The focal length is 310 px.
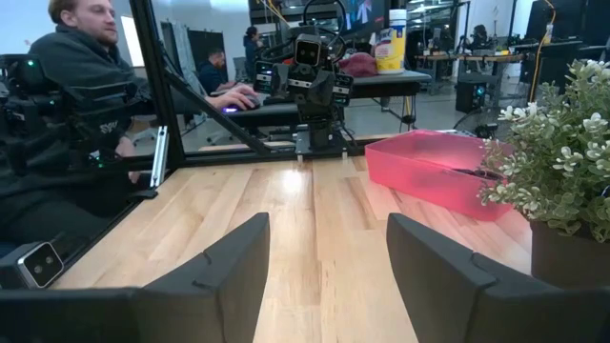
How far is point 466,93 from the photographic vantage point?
4.354m

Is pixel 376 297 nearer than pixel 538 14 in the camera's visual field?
Yes

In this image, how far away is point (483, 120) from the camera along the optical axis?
106.19 inches

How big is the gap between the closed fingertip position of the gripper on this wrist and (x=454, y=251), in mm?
43

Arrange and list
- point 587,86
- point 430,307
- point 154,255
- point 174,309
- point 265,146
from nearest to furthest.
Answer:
point 174,309 < point 430,307 < point 587,86 < point 154,255 < point 265,146

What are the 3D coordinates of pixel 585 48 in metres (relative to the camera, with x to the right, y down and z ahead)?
(3.205, -1.421, 3.465)

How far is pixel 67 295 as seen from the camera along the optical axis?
3.5 cm

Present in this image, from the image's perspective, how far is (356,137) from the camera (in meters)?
0.836

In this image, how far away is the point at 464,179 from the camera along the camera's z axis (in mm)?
440

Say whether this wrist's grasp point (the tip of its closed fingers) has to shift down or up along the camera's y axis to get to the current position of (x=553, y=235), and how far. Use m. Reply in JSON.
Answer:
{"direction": "down", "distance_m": 0.039}

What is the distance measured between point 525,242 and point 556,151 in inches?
7.83

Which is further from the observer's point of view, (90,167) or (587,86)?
(90,167)

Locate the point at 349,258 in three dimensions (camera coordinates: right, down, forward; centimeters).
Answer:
(5.9, 10.5, 38.4)

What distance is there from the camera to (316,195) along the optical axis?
562 mm

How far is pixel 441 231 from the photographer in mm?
425

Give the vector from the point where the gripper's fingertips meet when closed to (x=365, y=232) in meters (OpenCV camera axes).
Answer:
(0.079, 0.065, 0.327)

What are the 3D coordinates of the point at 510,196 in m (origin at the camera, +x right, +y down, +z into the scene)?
(0.177, 0.019, 0.260)

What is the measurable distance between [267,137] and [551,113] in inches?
29.86

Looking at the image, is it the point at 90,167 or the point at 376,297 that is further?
the point at 90,167

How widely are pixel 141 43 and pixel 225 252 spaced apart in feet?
2.405

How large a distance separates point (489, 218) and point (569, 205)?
219 millimetres

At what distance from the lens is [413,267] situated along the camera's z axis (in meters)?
0.087

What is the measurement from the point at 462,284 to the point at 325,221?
41.1cm

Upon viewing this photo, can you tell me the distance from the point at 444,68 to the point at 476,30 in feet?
2.040

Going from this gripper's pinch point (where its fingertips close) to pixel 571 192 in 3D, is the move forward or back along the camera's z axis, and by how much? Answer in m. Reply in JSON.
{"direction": "forward", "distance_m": 0.121}

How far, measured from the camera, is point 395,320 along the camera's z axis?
0.957ft

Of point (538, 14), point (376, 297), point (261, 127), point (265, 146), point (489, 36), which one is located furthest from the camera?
point (489, 36)
